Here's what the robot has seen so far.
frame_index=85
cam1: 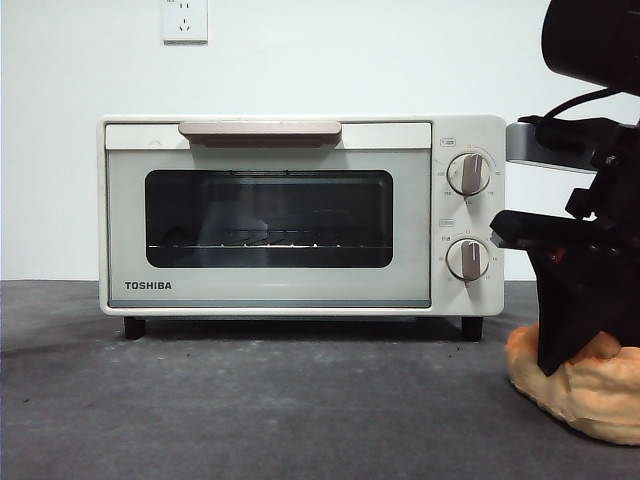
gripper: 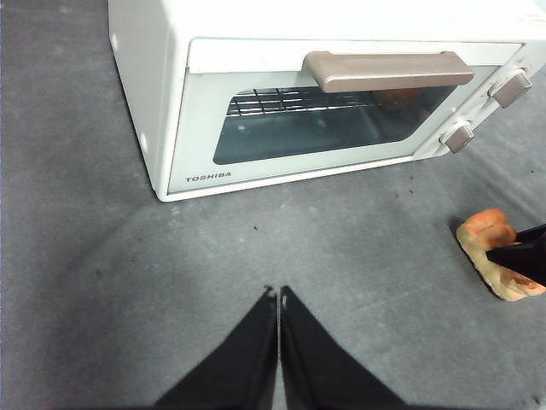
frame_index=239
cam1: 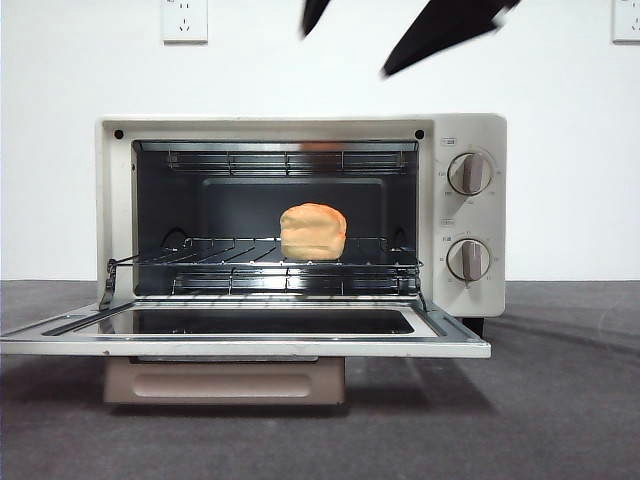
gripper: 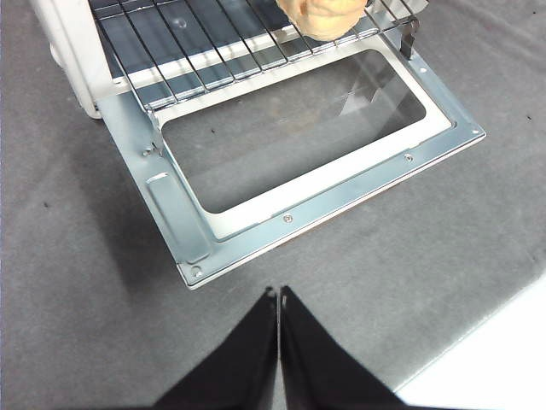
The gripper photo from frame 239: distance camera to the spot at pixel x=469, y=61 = 44.8cm
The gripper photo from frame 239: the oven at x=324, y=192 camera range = 29.6cm
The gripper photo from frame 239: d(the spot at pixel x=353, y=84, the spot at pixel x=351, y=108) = 3.2cm
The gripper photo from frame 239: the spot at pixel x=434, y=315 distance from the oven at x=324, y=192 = 13.6cm
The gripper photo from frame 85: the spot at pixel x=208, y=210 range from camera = 37.9cm
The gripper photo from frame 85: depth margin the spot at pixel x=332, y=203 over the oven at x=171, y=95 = 19.6cm
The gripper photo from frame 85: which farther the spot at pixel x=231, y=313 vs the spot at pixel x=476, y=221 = the spot at pixel x=476, y=221
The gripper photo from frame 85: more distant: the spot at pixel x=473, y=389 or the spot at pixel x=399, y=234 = the spot at pixel x=399, y=234
